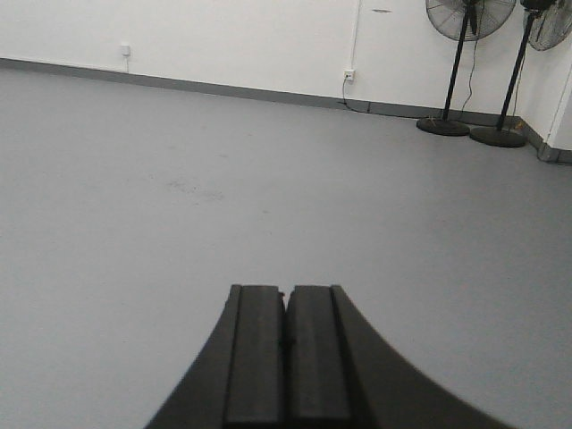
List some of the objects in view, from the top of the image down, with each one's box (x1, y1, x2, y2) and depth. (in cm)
1. black pedestal fan: [470, 0, 572, 147]; 296.1 cm
2. white wall socket: [121, 43, 131, 57]; 397.3 cm
3. white wall socket: [344, 69, 356, 81]; 362.0 cm

